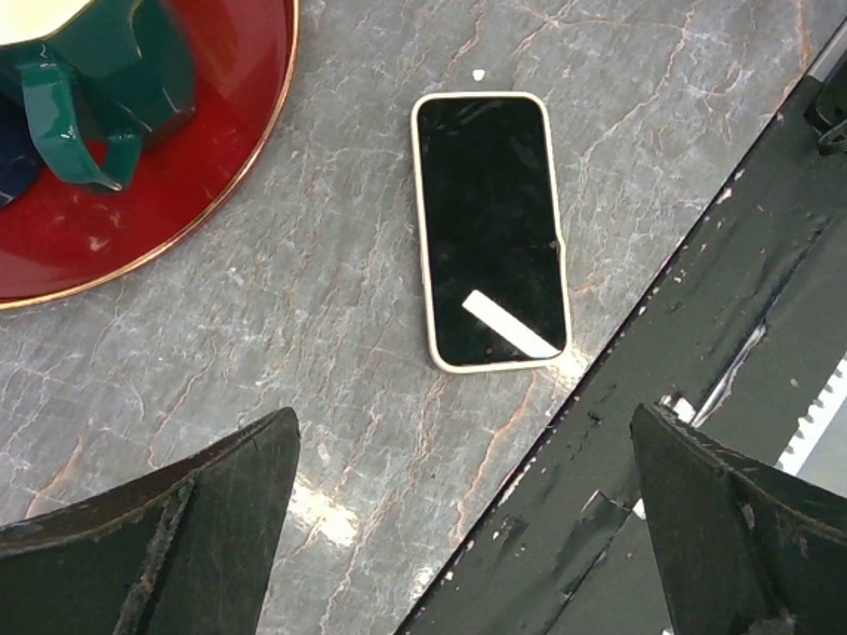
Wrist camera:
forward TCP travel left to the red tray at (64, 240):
14.7 cm
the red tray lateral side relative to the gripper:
left
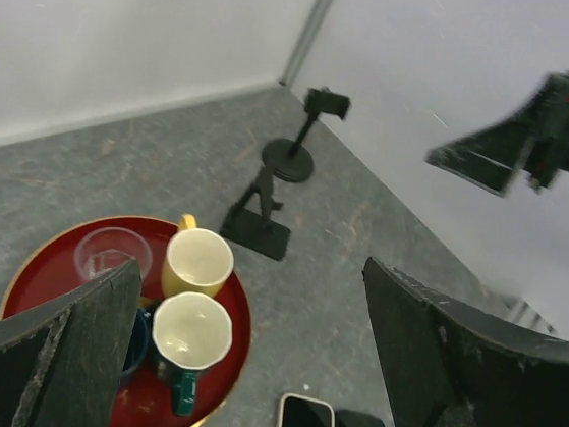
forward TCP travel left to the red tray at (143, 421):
2.7 cm
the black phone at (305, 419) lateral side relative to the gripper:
right
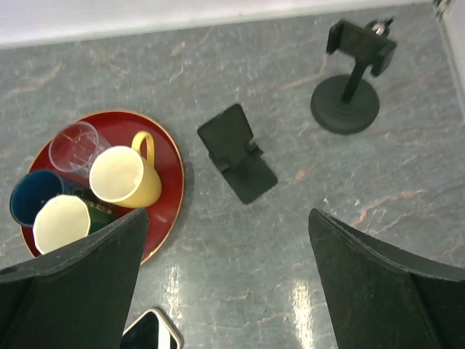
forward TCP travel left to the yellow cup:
17.3 cm
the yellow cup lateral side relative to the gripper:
left
